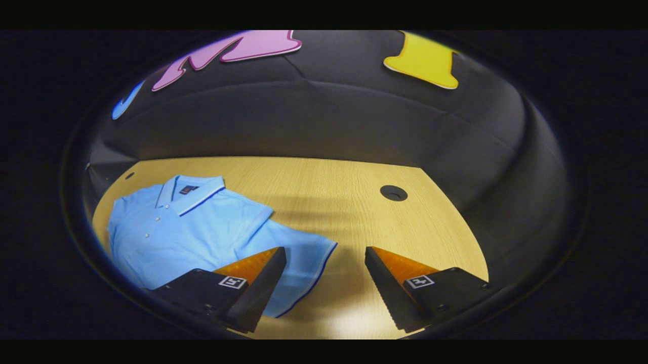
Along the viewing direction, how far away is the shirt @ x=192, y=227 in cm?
18.3
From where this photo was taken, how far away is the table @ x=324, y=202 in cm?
27.6
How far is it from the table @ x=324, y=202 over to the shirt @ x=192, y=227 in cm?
23.1
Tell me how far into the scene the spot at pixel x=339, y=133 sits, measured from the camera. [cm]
33.8
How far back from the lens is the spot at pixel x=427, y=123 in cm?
30.0
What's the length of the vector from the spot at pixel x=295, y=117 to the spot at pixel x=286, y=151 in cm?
10.9
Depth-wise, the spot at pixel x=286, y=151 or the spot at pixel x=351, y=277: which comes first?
spot at pixel x=351, y=277
